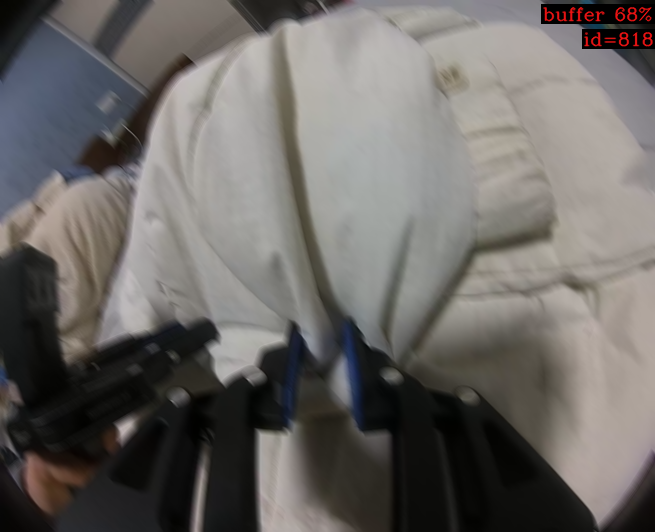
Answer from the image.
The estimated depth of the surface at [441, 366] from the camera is 4 inches.
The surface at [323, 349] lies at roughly 4 inches from the camera.
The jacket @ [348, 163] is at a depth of 4 inches.
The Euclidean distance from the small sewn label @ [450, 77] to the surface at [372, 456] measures 8 inches.
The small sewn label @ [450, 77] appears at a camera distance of 4 inches.
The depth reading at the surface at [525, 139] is 3 inches.
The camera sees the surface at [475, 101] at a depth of 4 inches.
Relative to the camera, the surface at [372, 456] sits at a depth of 4 inches.
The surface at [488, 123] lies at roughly 3 inches from the camera.
